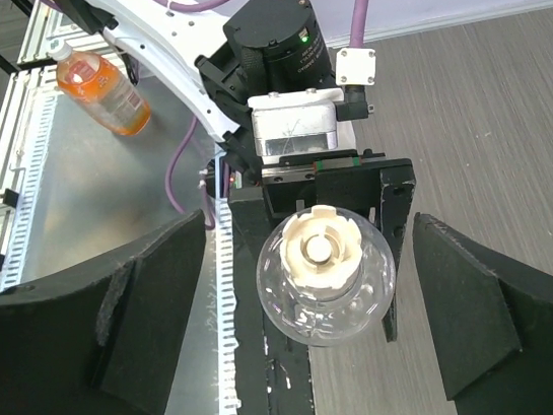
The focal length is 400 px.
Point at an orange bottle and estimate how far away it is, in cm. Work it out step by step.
Position in the image: (85, 75)
Endpoints: (52, 44), (142, 127)
Size in pixels = sqrt((142 - 52)^2 + (127 - 44)^2) = 122 px
Real size ≈ 19.5 cm
Distance from the camera = focal length * real size / size in pixels = 400 * 19.5 / 122 = 63.9 cm
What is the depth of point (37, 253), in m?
0.67
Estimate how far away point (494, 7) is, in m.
0.80
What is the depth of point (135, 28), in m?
0.44
